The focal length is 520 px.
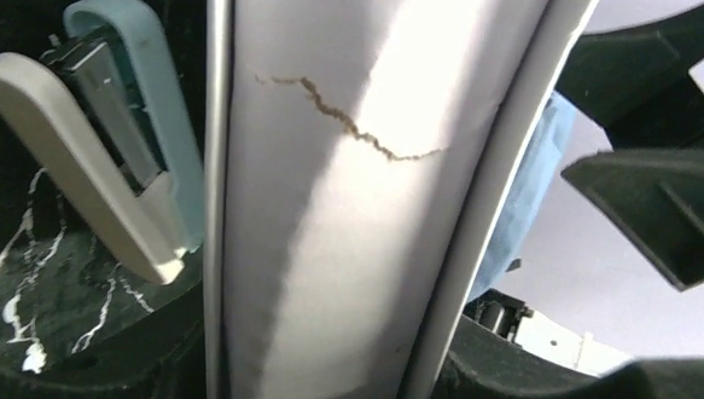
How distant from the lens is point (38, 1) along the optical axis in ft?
0.499

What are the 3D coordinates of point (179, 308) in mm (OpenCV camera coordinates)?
(-33, 21, 98)

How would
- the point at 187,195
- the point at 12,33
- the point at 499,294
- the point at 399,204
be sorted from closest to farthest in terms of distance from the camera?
the point at 399,204, the point at 12,33, the point at 187,195, the point at 499,294

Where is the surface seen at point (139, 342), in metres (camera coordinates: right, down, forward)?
(-0.034, 0.023, 0.081)

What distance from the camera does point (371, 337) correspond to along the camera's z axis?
7.1 centimetres

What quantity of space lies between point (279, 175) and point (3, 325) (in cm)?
16.4

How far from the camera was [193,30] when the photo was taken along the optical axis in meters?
0.215

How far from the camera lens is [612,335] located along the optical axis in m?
0.812

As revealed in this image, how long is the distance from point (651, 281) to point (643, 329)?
0.077m

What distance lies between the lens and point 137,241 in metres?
0.184

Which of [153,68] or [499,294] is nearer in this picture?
[153,68]

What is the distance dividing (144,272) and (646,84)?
0.270 metres

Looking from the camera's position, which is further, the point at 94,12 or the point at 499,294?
the point at 499,294

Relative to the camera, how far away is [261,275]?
2.60 inches

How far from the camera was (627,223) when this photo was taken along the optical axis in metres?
0.225

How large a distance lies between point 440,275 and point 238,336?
2.9 cm

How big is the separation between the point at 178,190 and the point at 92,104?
0.160 feet

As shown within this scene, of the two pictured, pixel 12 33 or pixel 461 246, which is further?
pixel 12 33

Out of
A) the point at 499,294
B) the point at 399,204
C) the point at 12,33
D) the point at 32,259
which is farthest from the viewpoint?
the point at 499,294

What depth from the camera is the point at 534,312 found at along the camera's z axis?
57.5 cm

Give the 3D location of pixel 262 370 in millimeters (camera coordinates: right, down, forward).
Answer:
(-12, 24, 71)

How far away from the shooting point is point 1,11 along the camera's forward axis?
14.3 centimetres
